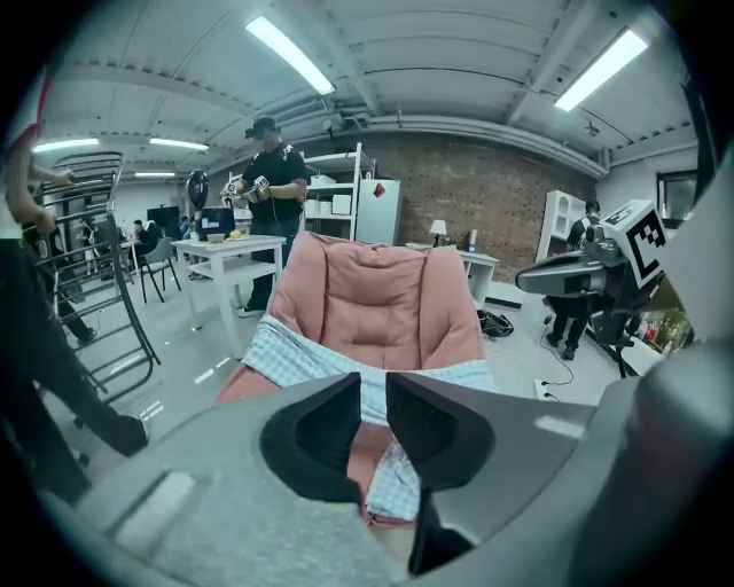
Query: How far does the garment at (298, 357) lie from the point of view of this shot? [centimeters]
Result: 39.3 centimeters
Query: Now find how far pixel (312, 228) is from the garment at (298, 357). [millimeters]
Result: 2901 millimeters
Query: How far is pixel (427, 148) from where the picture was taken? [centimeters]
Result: 212.1 centimeters
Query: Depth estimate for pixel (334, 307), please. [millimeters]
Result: 608 millimeters
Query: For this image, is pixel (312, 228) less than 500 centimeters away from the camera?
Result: yes
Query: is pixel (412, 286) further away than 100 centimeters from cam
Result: no
